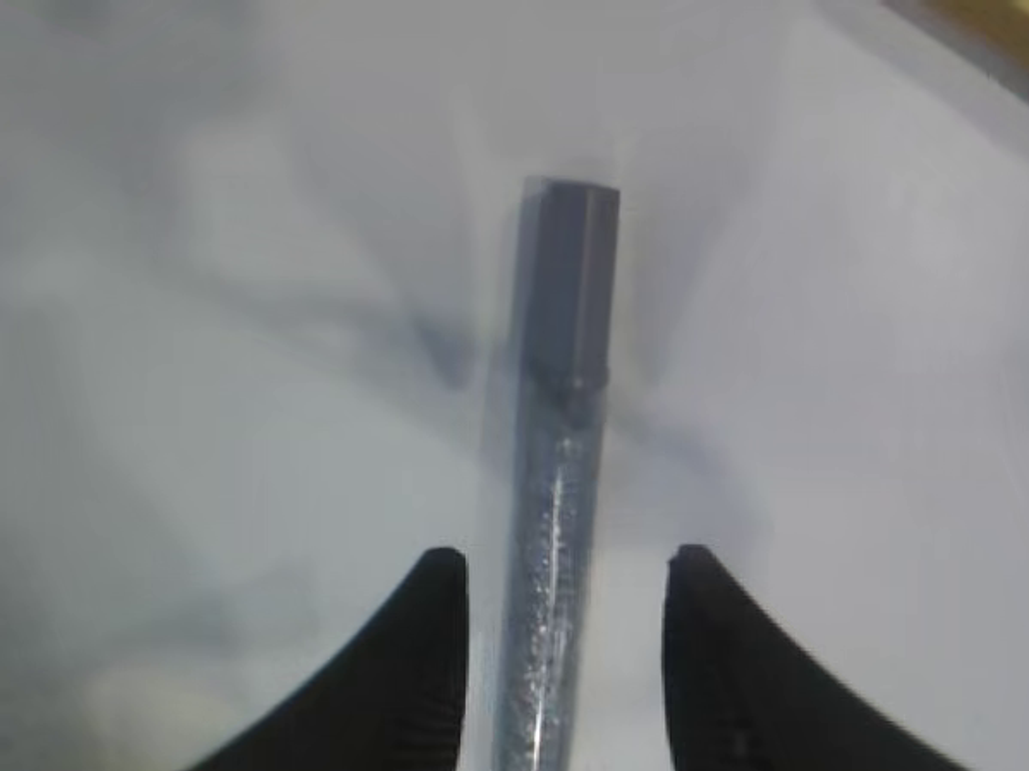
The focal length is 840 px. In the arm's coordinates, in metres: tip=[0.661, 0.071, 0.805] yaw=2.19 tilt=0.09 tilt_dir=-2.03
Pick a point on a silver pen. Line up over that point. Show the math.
Silver pen: at (559, 569)
Going straight down, the gripper lands at: (572, 515)
Error right in the image ≈ -0.003 m
Error up in the image ≈ -0.010 m
Image right, in the arm's axes = (cos(yaw), sin(yaw)) = (cos(2.19), sin(2.19)) = (-0.580, 0.814)
Image up, in the arm's axes = (-sin(yaw), cos(yaw)) = (-0.814, -0.580)
Move = error right × image right + error up × image up = -0.003 × (-0.580, 0.814) + (-0.010) × (-0.814, -0.580) = (0.010, 0.003) m
Target = tip + move = (0.661, 0.071) + (0.010, 0.003) = (0.671, 0.074) m
Distance to move = √(0.010² + 0.003²) = 0.010 m
Lined up before the move (within 0.02 m)? 0.010 < 0.02, so yes
